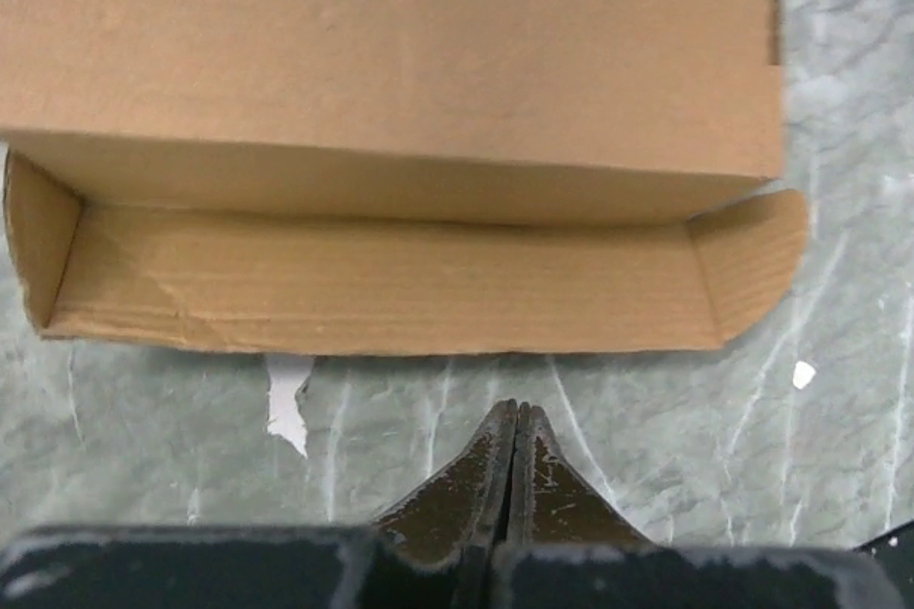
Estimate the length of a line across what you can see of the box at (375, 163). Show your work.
True size ≈ 17.7 cm
Opposite edges: (8, 163), (780, 163)
Size in the image = 780 - 8 = 772 px
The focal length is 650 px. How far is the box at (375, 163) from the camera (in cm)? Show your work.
Depth = focal length * true size / size in the image = 650 * 17.7 / 772 = 14.9 cm
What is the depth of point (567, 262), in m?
0.200
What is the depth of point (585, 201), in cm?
18.2
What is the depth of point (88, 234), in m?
0.159
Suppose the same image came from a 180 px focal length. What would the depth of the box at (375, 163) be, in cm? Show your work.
Depth = focal length * true size / size in the image = 180 * 17.7 / 772 = 4.1 cm
